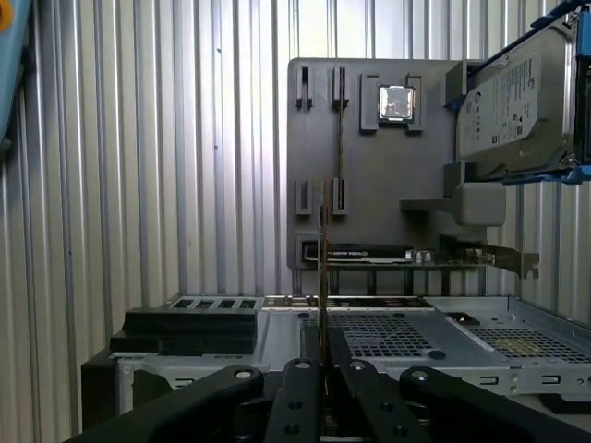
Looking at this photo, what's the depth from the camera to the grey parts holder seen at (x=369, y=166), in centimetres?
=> 36.9
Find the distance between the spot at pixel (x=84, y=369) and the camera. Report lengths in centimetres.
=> 20.9
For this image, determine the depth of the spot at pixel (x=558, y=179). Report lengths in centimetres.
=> 23.6
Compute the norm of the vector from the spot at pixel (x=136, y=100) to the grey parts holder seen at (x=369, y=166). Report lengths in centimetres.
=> 24.7
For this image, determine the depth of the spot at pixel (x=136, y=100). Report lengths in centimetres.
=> 36.9
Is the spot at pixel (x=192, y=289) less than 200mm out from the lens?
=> No.
